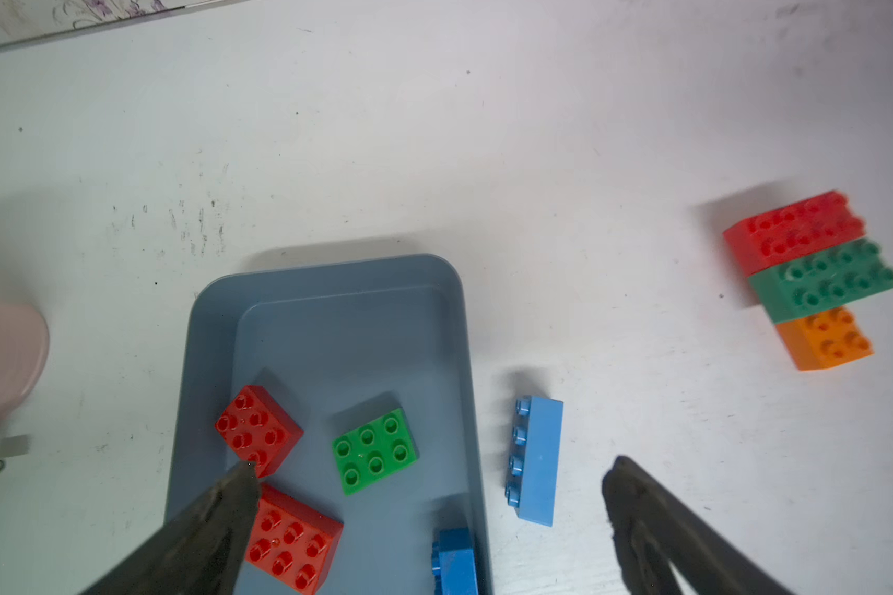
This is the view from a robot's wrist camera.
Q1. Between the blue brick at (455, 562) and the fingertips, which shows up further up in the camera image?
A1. the fingertips

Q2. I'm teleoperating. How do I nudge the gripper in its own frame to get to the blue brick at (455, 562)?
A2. right by 1.1 centimeters; down by 13.1 centimeters; forward by 4.4 centimeters

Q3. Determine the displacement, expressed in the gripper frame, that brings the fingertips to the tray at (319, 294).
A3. left by 9.0 centimeters; down by 4.7 centimeters; forward by 17.7 centimeters

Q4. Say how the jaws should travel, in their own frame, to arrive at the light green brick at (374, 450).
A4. left by 3.8 centimeters; down by 10.5 centimeters; forward by 9.0 centimeters

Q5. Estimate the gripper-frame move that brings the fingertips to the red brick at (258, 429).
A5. left by 11.7 centimeters; down by 10.2 centimeters; forward by 10.3 centimeters

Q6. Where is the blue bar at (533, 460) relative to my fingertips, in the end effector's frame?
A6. right by 5.8 centimeters; down by 9.5 centimeters; forward by 7.6 centimeters

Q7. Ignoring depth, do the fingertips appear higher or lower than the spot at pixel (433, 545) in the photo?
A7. higher

